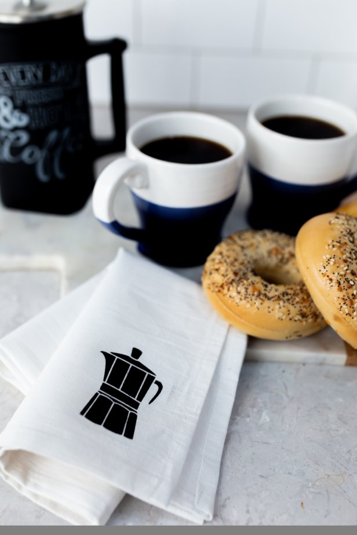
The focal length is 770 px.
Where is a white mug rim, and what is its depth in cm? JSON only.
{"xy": [189, 115], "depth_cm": 64.1}
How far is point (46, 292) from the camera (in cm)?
61.2
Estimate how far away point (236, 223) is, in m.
0.69
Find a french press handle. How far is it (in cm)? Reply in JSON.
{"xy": [116, 94], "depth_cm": 67.4}
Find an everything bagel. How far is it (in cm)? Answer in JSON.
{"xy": [260, 286], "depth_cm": 55.7}
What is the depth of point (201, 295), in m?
0.59
